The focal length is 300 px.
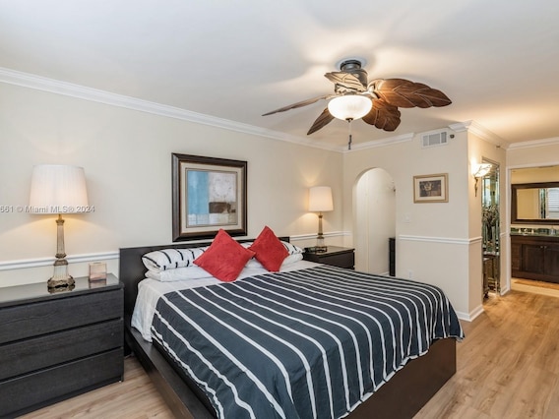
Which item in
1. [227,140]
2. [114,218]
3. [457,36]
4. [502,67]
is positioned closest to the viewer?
[457,36]

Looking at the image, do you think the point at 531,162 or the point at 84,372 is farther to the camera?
the point at 531,162

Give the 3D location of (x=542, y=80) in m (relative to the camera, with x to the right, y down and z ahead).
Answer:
(2.16, -1.06, 2.46)

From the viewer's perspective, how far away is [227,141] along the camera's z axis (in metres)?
3.67

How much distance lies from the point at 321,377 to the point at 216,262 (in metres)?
1.70

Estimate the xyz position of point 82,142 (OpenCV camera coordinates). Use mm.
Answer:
(-1745, -596, 2709)

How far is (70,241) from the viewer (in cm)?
264

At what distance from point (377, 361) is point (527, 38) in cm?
217

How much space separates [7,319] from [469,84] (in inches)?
152

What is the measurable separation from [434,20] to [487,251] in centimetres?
417

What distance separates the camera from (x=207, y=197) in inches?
136

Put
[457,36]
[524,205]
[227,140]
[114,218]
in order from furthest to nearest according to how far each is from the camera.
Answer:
[524,205] > [227,140] > [114,218] > [457,36]

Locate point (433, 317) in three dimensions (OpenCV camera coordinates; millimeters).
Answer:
(1142, 800, 2237)

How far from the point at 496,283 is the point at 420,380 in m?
3.58

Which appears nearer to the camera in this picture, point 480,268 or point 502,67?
point 502,67

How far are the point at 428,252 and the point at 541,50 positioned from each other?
8.69 feet

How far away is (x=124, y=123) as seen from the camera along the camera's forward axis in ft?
9.64

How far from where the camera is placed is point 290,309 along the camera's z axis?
6.46 ft

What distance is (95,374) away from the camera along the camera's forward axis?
232cm

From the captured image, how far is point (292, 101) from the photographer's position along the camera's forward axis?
9.77ft

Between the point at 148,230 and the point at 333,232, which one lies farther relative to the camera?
the point at 333,232

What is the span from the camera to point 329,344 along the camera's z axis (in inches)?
60.0

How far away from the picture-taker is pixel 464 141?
3.69 m
